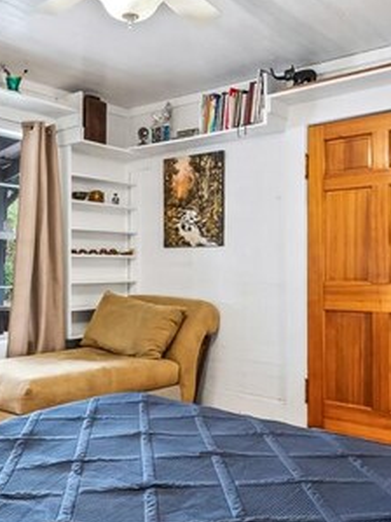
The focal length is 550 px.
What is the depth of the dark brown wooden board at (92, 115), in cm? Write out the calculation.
Edge pixels: (94, 94), (94, 142)
Actual size ≈ 37.7 cm
Size in pixels = 142 - 94 = 48 px
Depth = focal length * actual size / size in pixels = 550 * 37.7 / 48 = 432.0 cm
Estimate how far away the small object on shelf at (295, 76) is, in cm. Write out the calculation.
Edge pixels: (267, 74), (317, 78)
Actual size ≈ 34.4 cm
Size in pixels = sqrt((317 - 267)^2 + (78 - 74)^2) = 50 px
Depth = focal length * actual size / size in pixels = 550 * 34.4 / 50 = 378.4 cm
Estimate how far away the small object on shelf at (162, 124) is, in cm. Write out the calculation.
Edge pixels: (164, 103), (163, 141)
Actual size ≈ 31.8 cm
Size in pixels = sqrt((164 - 163)^2 + (141 - 103)^2) = 38 px
Depth = focal length * actual size / size in pixels = 550 * 31.8 / 38 = 460.3 cm
